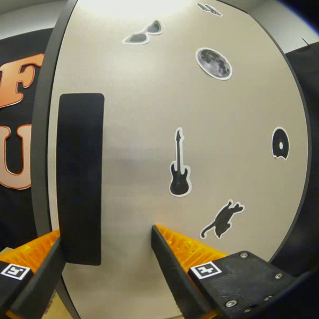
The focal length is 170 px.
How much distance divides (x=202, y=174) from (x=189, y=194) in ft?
0.081

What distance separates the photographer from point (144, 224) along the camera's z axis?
6.02 inches

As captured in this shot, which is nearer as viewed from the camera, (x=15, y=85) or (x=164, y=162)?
(x=164, y=162)

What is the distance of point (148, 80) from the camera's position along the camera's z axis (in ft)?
0.492

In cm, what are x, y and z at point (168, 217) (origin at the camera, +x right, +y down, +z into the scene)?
(1.1, 6.4, 15.9)

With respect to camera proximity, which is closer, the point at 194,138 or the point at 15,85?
the point at 194,138

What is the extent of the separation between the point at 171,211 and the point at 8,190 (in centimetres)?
59.4

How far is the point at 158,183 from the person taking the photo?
0.507ft

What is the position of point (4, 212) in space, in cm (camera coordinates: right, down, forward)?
(-54.5, 23.6, 41.8)

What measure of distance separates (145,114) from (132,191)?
78 mm

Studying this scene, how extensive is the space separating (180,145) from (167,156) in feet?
0.054

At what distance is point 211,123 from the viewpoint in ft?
0.549

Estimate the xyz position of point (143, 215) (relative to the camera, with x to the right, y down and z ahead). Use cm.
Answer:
(-1.2, 5.9, 15.2)

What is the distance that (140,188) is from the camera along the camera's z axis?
5.91 inches

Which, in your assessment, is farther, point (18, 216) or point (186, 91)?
point (18, 216)

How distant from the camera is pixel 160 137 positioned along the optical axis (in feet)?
0.504

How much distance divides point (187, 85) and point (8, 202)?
0.663 m

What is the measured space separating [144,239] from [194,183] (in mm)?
77

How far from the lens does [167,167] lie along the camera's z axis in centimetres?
15.6

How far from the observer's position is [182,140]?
159 millimetres

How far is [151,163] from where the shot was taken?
0.499 feet
